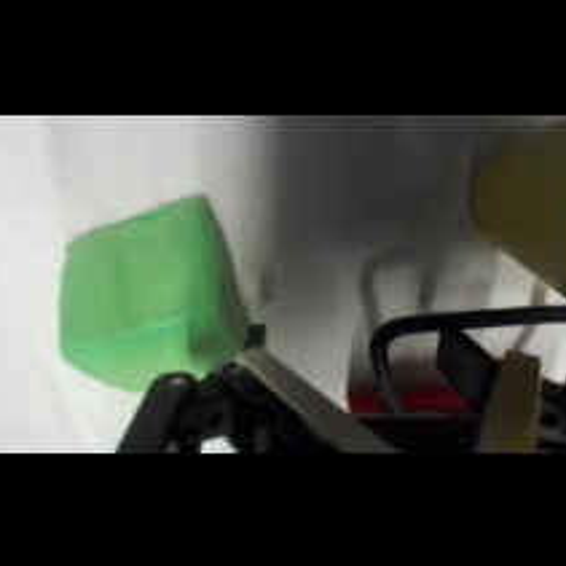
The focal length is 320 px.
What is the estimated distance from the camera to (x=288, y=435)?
0.087 m

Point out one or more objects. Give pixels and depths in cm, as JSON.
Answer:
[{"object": "black handle", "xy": [476, 317], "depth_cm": 14.3}]

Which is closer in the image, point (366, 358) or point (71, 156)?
point (71, 156)

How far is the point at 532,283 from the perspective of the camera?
180 millimetres

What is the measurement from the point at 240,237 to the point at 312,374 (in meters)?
0.096

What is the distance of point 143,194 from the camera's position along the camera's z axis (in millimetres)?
170

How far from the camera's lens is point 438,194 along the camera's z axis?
167 mm

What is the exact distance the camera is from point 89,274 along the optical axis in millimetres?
157

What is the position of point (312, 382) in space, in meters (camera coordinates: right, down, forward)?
(0.019, 0.063, 0.205)

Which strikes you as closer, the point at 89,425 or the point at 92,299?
the point at 92,299

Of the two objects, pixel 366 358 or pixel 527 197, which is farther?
pixel 366 358

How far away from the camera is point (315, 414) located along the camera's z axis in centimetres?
8.1

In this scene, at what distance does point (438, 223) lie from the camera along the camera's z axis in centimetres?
17.1

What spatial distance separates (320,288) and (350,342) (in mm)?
39

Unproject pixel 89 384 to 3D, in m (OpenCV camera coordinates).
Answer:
(-0.124, 0.066, 0.210)

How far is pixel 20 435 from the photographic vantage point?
22.4cm

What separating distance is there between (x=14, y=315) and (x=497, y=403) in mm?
243

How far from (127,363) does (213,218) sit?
83mm
